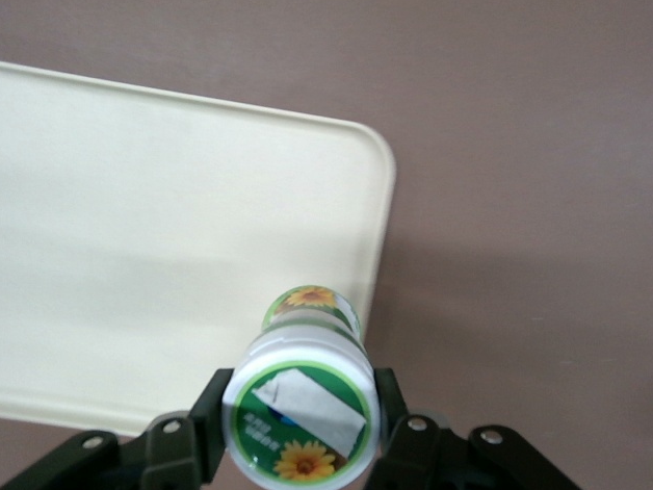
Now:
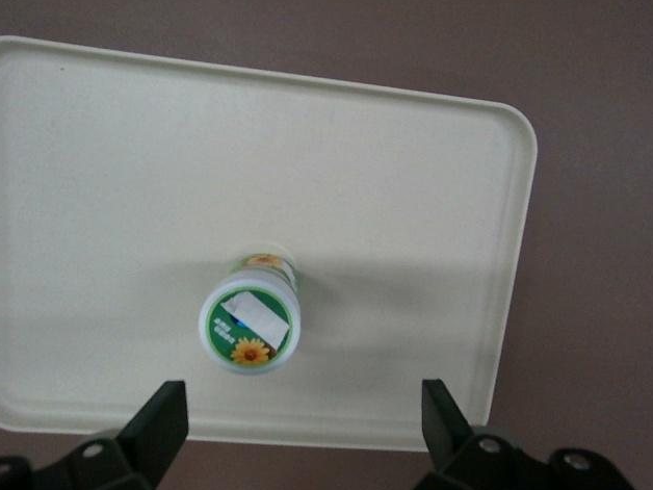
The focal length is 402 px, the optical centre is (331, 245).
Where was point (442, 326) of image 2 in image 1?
hidden
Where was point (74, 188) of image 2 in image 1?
out of view
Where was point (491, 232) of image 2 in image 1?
[353, 251]
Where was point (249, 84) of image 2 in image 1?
[107, 93]
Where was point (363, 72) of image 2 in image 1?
[221, 83]
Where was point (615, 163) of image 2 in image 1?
[490, 188]
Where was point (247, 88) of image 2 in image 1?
[107, 97]
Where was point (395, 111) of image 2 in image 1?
[253, 125]
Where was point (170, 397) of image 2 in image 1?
on the gripper
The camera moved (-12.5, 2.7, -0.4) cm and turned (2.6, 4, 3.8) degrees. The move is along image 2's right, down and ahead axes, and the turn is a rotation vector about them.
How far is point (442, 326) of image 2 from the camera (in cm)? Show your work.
Same point in image 1: hidden, so can't triangulate
Depth by eye ≈ 31.2 cm
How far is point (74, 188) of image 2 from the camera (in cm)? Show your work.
Same point in image 1: out of view, so can't triangulate
Depth by eye ≈ 27.3 cm
